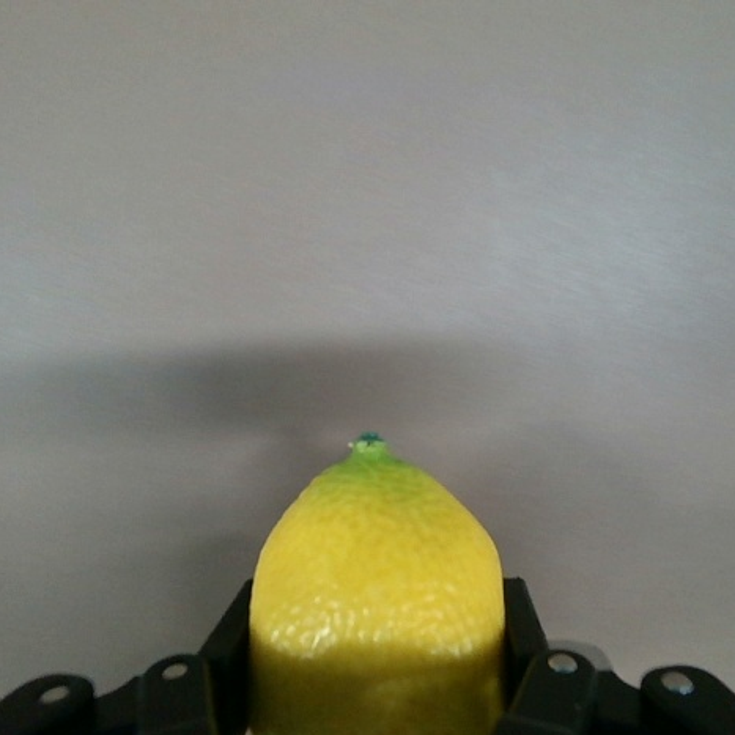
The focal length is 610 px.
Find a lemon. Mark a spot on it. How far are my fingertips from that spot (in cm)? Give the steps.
Where the fingertips would meet: pixel (385, 602), depth ≈ 16.4 cm
Lemon: pixel (378, 614), depth ≈ 11.1 cm
Forward = object depth − fingertip depth = 11.1 − 16.4 = -5.3 cm
Right of the fingertips ≈ 0.2 cm
Down from the fingertips ≈ -1.7 cm
Total distance = √(forward² + right² + down²) = √((-5.3)² + 0.2² + (-1.7)²) = 5.6 cm
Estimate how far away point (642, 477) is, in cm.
21.1
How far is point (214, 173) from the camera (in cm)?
20.5
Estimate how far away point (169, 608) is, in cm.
22.0
